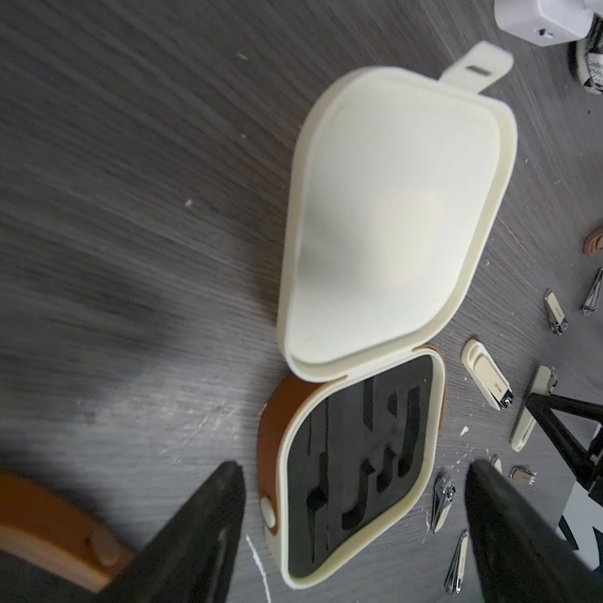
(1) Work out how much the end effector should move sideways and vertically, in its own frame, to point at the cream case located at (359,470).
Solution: Right: 0.6 cm / down: 6.2 cm
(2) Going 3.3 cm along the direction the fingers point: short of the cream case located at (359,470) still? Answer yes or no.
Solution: Yes
